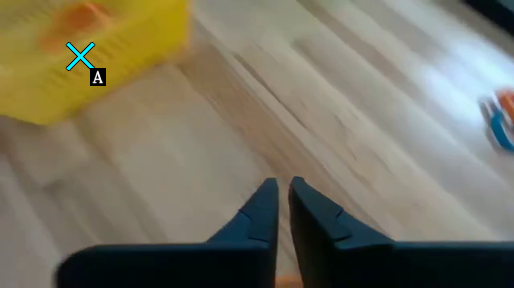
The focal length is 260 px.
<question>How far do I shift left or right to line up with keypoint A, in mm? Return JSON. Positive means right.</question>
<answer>{"right_mm": -117}</answer>
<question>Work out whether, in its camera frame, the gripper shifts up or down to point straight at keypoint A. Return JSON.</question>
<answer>{"estimate": "up"}</answer>
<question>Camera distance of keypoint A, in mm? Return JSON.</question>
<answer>{"estimate_mm": 151}</answer>
